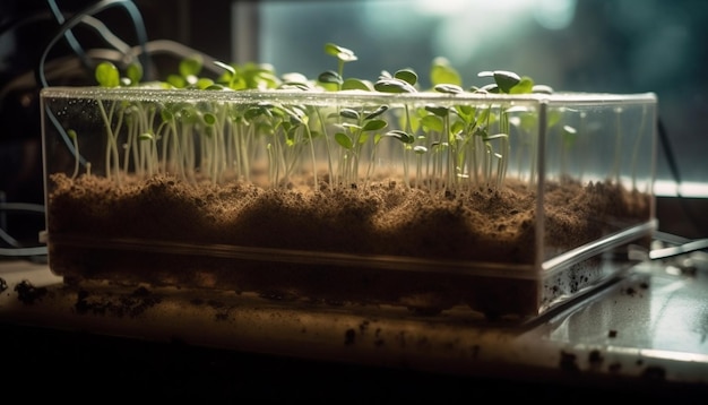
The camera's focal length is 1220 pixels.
the transparent plastic container near (348, 191) z distance from camera (centimetres)	51.4
3D dist the transparent plastic container near (348, 191) to the green seedling leaf near (394, 86) (centimetres)	4.8
estimated depth of the green seedling leaf near (394, 86) (centimetres)	50.6
viewer distance to the spot at pixel (451, 127) (centimetres)	53.0
the spot at pixel (153, 119) distance to camera (centimetres)	55.5
